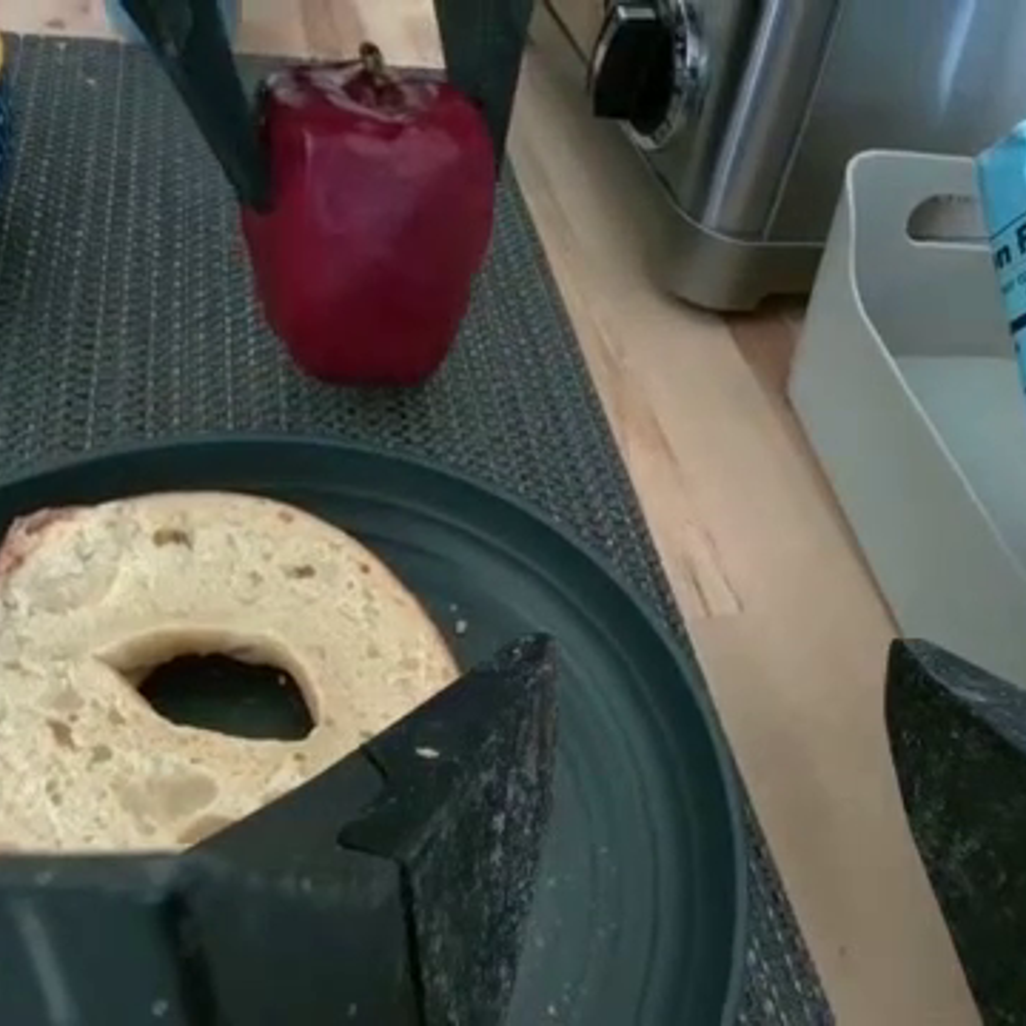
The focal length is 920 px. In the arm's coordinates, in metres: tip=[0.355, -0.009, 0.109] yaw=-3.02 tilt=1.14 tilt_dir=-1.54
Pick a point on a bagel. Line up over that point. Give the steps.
Bagel: pixel (132, 582)
Going straight down, the gripper lands at: (603, 960)
Gap right in the image ≈ -0.105 m
Gap up in the image ≈ 0.061 m
Image right, in the arm's axes = (cos(yaw), sin(yaw)) = (cos(-3.02), sin(-3.02)) = (-0.993, -0.121)
Image up, in the arm's axes = (-sin(yaw), cos(yaw)) = (0.121, -0.993)
Move = gap right × image right + gap up × image up = -0.105 × (-0.993, -0.121) + 0.061 × (0.121, -0.993) = (0.112, -0.048) m
Target = tip + move = (0.355, -0.009) + (0.112, -0.048) = (0.467, -0.057) m
Distance to move = √(0.112² + (-0.048)²) = 0.122 m
Already lined up (within 0.02 m)? 0.122 ≥ 0.02, so no
